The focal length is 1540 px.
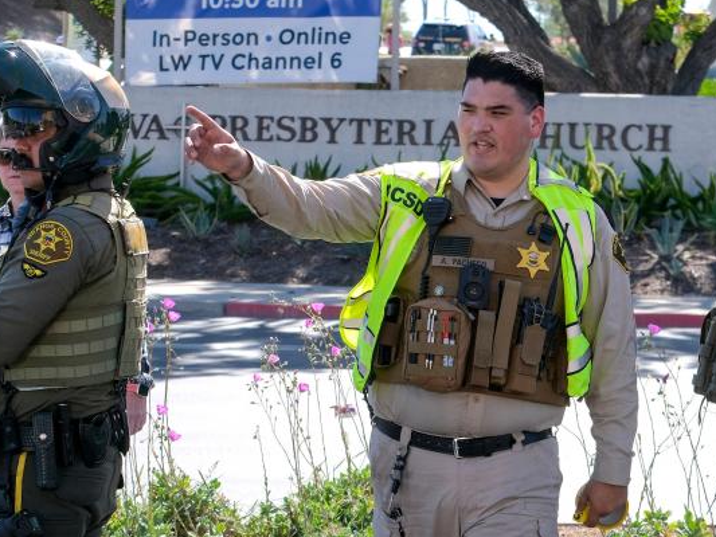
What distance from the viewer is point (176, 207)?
59.8 ft

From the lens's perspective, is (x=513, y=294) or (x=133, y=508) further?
(x=133, y=508)

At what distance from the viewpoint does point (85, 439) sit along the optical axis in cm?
392

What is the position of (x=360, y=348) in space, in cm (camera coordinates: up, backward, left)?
(-20, -386, -1)

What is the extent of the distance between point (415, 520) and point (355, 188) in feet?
2.81

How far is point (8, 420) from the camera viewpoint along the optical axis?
12.9 feet

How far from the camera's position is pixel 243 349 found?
12.3 m

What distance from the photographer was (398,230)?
3.91 meters

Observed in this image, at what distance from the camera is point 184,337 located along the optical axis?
42.6 feet

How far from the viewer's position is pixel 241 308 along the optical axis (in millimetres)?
14436

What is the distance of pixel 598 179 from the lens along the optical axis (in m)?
16.8

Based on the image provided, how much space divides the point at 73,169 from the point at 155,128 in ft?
50.0

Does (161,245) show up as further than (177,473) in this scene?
Yes

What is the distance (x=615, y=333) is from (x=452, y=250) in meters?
0.46

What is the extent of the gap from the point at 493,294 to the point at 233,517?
226 cm

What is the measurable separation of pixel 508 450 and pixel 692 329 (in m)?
10.1

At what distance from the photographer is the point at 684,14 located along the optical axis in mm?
20759

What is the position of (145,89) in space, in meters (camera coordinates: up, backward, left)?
(2.22, -19.14, 2.62)

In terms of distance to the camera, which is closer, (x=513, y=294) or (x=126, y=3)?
(x=513, y=294)

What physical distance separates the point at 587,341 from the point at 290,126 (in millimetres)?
15024

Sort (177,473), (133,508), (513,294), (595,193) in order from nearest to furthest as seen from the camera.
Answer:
(513,294), (133,508), (177,473), (595,193)

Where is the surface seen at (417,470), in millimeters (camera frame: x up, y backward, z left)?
(-501, -3810, -147)

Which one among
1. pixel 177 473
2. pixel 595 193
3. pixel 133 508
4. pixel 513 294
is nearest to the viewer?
pixel 513 294
